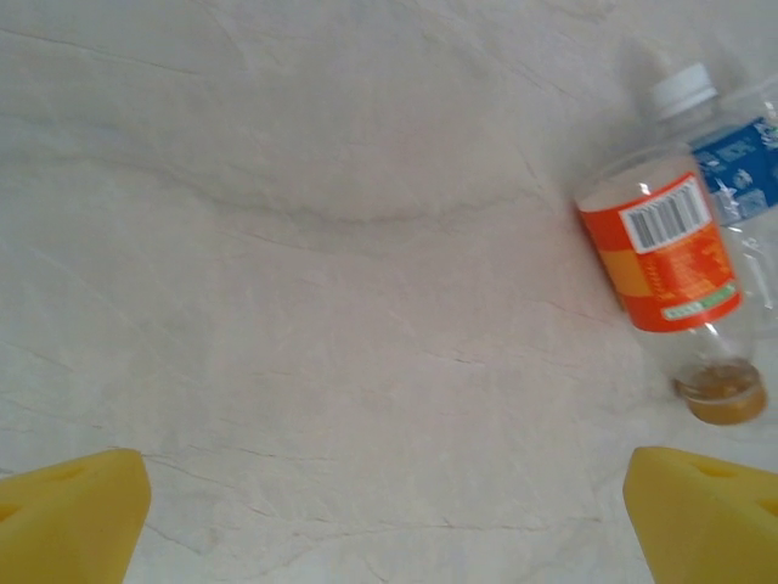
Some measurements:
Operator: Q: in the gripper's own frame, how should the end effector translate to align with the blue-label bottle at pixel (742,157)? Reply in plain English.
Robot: The planar move that aligns the end effector with the blue-label bottle at pixel (742,157) is 193 mm to the right and 27 mm up.
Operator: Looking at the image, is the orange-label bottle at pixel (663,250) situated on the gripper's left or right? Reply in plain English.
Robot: To bring the tool in line with the orange-label bottle at pixel (663,250), nudge it right.
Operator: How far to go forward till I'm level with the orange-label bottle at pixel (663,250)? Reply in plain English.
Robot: In the pointing direction, the distance still to close between the jaws and the orange-label bottle at pixel (663,250) is 152 mm.
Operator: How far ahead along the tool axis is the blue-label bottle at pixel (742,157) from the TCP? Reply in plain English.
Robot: The fingertips would draw even with the blue-label bottle at pixel (742,157) after a forward move of 191 mm.
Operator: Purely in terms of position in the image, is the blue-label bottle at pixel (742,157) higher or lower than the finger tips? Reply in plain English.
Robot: In the image, the blue-label bottle at pixel (742,157) appears higher than the finger tips.
